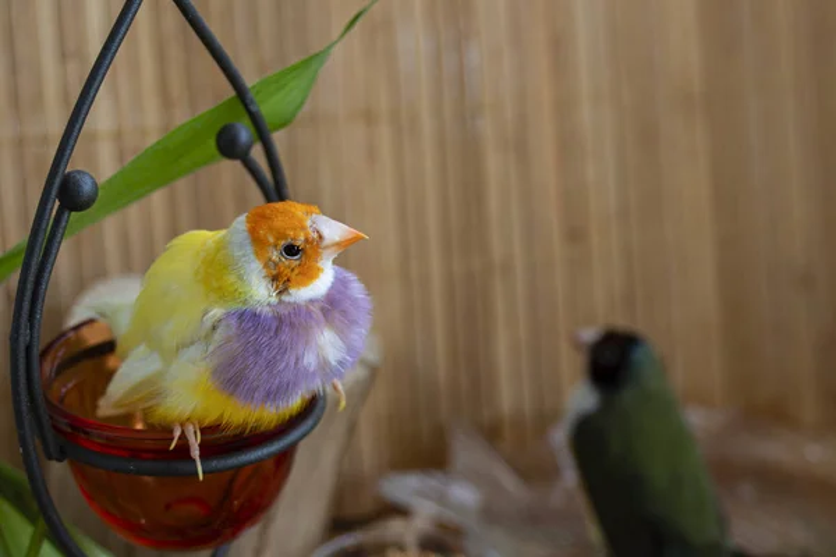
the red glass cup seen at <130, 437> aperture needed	0.06 m
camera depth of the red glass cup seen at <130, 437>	0.32 m
